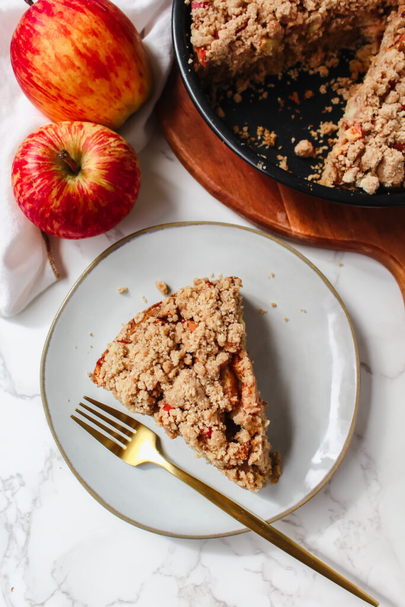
How far off is the slice of crumb cake located at [195, 377] from whoever took this picture?
~356 millimetres.
How far is the apple located at [76, 179] from the slice of crumb cake located at [195, 377]?
~132 millimetres.
How far off is the apple located at [76, 179] from whoever took this picture?
~367 millimetres.
how far away is pixel [57, 166] from the camera in this shot
~365 millimetres.
In three-dimensional space, how far apart are pixel [294, 462] and the white ceramic plate located at [274, 347]?
~71 millimetres.
What's the camera's distance to the white ceramic plate located at [274, 347]?
~400 millimetres.
What's the distance from my viewpoint to pixel [294, 462]?
~391 millimetres.
